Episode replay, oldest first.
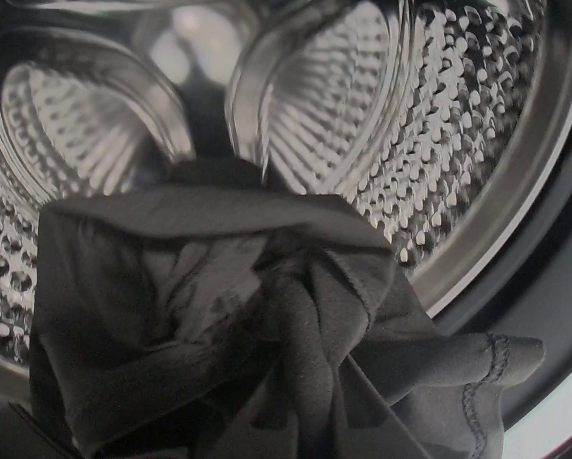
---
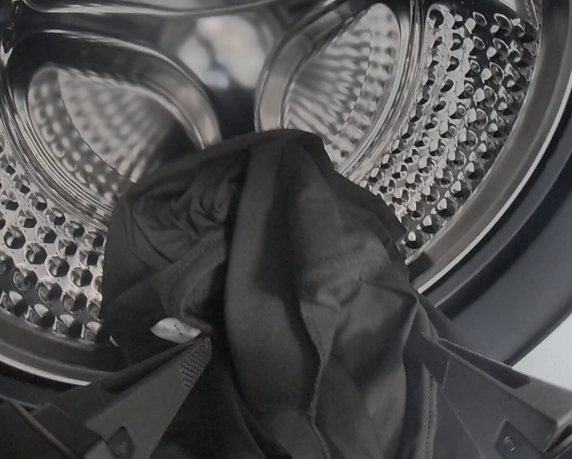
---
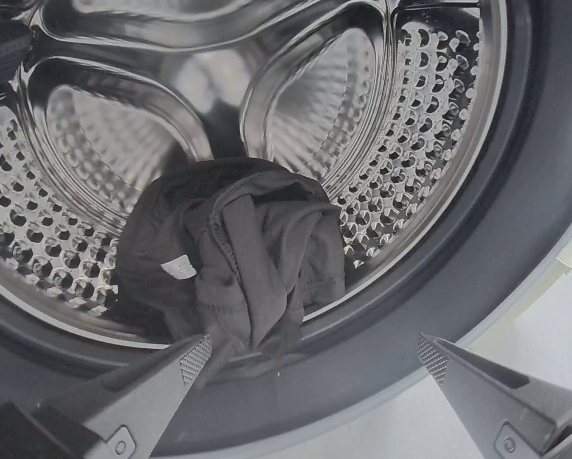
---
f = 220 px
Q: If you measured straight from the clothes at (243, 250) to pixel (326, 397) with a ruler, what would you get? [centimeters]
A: about 10.2 centimetres
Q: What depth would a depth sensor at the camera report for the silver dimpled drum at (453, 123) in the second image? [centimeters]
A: about 20.5 centimetres
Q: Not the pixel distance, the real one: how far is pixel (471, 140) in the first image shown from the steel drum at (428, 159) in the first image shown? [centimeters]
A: about 5.7 centimetres
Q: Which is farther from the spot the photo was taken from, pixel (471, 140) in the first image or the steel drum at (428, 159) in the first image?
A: the steel drum at (428, 159) in the first image
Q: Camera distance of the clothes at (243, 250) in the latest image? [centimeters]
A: about 12.0 centimetres
